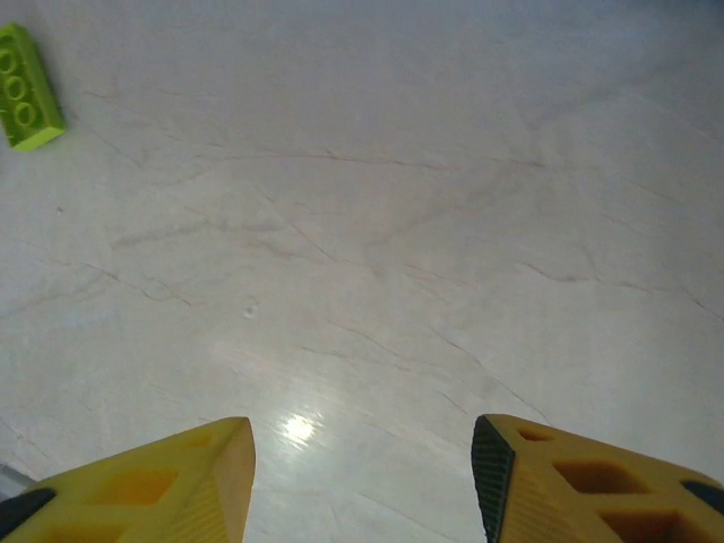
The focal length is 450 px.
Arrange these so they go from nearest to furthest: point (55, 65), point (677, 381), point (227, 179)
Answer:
point (677, 381) < point (227, 179) < point (55, 65)

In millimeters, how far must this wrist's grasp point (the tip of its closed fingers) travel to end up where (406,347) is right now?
130

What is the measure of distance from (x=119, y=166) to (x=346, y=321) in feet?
0.519

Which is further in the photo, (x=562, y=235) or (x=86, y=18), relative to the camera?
(x=86, y=18)

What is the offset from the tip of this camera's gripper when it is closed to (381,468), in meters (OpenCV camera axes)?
(0.011, 0.066, 0.136)

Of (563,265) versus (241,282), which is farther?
(241,282)

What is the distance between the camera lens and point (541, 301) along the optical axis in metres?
0.204

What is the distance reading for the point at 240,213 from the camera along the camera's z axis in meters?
0.236

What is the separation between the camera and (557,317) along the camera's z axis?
203 mm

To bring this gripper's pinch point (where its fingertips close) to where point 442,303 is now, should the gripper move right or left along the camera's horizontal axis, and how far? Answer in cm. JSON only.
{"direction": "right", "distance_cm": 4.0}

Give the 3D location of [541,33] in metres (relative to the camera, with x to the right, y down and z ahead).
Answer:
(0.082, -0.106, 0.195)

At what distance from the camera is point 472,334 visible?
212 millimetres

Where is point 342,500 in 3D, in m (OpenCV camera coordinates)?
(-0.008, 0.121, 0.236)

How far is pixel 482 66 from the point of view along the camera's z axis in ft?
0.661

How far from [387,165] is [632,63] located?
0.370 feet

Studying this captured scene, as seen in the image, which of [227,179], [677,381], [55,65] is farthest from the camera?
[55,65]

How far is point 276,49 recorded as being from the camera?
0.224m

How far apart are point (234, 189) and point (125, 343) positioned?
4.52 inches

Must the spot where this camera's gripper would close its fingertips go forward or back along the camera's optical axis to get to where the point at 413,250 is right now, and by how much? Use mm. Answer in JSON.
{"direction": "forward", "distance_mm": 123}

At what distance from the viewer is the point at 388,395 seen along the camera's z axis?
225 mm

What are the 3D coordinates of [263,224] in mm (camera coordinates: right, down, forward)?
(-49, -25, 234)

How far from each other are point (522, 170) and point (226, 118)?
15.1 cm

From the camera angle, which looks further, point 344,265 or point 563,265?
point 344,265

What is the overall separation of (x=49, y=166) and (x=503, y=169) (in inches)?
10.22

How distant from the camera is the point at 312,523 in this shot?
0.790 ft

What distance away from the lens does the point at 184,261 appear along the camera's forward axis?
9.72 inches

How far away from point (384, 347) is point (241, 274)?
0.086 m
